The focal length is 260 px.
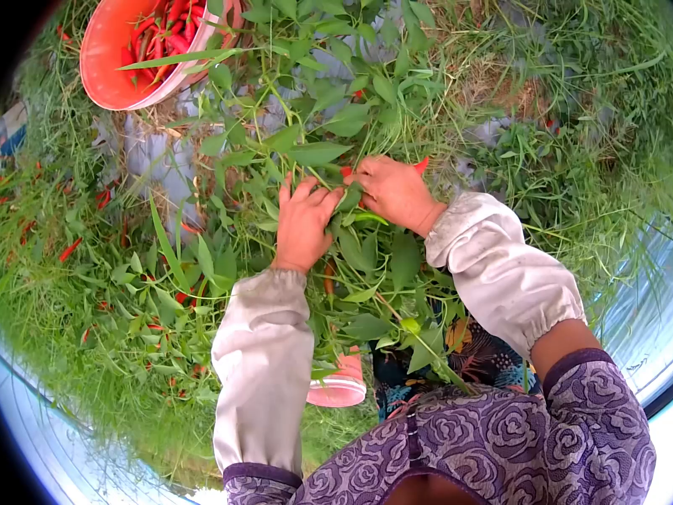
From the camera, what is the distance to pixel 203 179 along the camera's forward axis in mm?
688

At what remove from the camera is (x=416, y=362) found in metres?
0.349

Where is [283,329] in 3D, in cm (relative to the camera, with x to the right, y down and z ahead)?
(-6.8, 9.7, 31.5)

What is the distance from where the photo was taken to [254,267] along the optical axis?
494 millimetres

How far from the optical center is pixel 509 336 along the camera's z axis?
266 millimetres

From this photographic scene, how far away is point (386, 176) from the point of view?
0.339 metres

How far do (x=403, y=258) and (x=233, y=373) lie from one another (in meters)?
0.290

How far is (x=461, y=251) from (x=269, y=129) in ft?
1.968

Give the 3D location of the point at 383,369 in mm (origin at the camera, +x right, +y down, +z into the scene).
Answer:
(117, 306, 615)

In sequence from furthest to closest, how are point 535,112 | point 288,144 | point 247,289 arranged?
point 535,112
point 247,289
point 288,144

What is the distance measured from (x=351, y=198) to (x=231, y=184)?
0.535m

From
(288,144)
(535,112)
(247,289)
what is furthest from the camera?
(535,112)

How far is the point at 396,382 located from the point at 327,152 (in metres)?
0.532

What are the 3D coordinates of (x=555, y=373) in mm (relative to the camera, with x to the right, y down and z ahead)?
(212, 122, 164)

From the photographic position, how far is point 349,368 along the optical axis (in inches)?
42.08

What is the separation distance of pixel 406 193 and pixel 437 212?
5.1 centimetres

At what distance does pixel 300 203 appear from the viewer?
369 mm

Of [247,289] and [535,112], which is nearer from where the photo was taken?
[247,289]

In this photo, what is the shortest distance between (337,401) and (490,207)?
4.007 ft

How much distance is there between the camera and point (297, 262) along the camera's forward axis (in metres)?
0.374

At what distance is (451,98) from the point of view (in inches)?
24.08
